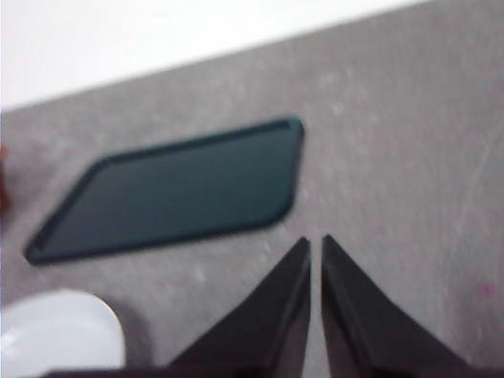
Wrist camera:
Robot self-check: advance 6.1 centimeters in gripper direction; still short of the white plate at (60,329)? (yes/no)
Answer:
yes
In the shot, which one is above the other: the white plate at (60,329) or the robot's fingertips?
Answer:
the robot's fingertips
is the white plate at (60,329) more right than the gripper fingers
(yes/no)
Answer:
no
